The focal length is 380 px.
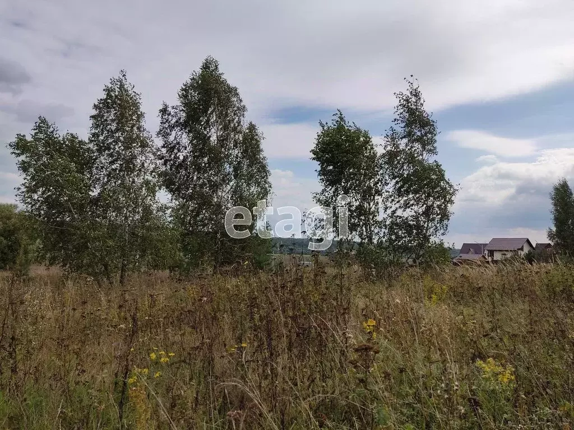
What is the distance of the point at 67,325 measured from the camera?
499cm

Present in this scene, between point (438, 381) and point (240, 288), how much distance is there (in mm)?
4085

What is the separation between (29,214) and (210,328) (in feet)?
47.9

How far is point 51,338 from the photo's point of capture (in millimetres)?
4715

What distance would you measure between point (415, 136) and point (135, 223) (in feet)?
40.0

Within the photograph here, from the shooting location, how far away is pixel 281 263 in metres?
6.10

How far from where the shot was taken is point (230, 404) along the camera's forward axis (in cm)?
314

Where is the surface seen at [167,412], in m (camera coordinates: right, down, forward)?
(-0.89, 1.47, 2.81)

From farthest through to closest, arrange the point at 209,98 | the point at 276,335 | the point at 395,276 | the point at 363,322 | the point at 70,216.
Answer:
the point at 209,98
the point at 70,216
the point at 395,276
the point at 363,322
the point at 276,335

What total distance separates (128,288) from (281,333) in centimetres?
489

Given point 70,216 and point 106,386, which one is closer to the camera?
point 106,386

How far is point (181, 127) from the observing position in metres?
18.6

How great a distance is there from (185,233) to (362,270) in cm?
1125

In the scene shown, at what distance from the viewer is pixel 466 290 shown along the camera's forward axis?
26.6 feet

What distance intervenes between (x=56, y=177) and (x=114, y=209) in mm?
2336

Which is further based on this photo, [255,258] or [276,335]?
[255,258]

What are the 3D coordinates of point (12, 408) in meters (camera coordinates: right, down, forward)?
(-2.27, 1.60, 3.13)

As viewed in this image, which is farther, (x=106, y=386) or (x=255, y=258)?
(x=255, y=258)

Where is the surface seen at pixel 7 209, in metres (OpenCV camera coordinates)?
(-23.59, -0.50, 31.94)

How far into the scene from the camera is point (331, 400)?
297 centimetres

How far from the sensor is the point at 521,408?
2736 millimetres

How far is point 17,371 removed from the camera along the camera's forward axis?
3578 millimetres

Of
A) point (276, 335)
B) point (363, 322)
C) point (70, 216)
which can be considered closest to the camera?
point (276, 335)
